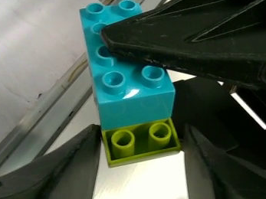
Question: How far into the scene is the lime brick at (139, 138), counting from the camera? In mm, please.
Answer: 133mm or so.

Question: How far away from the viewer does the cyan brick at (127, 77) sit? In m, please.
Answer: 0.125m or so.

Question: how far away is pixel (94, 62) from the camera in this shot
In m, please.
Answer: It's about 0.130m away.

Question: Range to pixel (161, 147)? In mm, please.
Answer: That's 130mm.

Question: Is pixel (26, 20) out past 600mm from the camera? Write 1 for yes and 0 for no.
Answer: 0

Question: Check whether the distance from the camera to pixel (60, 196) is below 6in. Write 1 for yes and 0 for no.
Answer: 1

